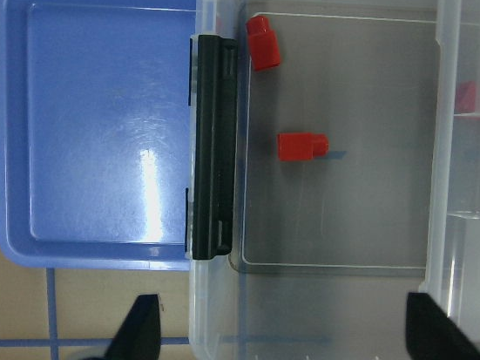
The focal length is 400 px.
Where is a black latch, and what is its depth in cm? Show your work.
Pixel: (215, 89)
Edges: (209, 259), (219, 37)
Size in pixels = √((219 − 209)² + (259 − 37)²) = 222 px
Physical size ≈ 17.5 cm
Depth = focal length × physical size ÷ size in pixels = 400 × 17.5 ÷ 222 = 31.5 cm
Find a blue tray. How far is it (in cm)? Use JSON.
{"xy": [91, 50], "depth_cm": 47.9}
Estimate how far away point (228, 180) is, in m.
0.33
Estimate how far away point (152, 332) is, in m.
0.13
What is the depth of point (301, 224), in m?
0.50
